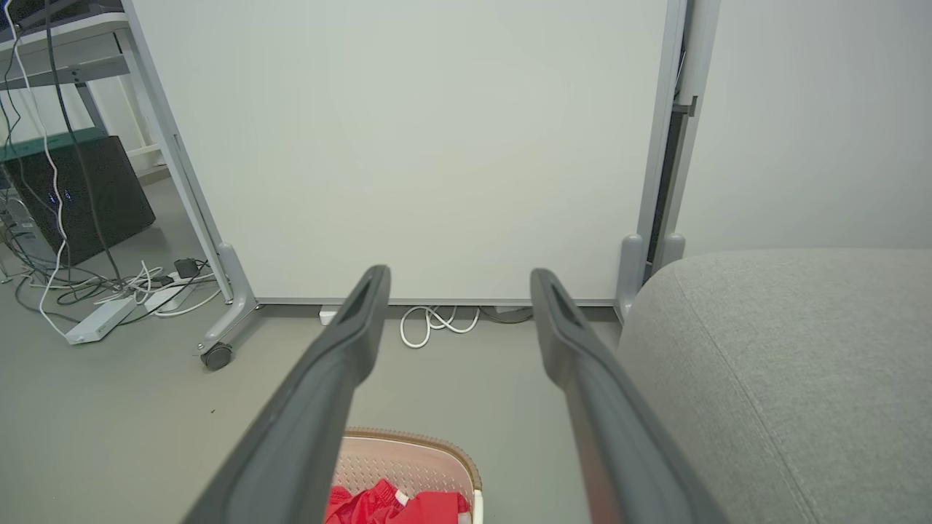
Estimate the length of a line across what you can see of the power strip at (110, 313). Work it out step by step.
Physical size: about 21.5 cm
Endpoints: (73, 344), (133, 294)
Apparent size = sqrt((133 - 73)^2 + (344 - 294)^2) = 78 px
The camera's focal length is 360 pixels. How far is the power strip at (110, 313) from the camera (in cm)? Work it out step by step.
Distance from the camera = focal length * physical size / apparent size = 360 * 21.5 / 78 = 99.2 cm
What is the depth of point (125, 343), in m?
0.945
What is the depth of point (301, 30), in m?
0.620
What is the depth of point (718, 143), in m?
0.616
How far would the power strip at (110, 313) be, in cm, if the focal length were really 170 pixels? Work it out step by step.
Distance from the camera = focal length * physical size / apparent size = 170 * 21.5 / 78 = 46.9 cm
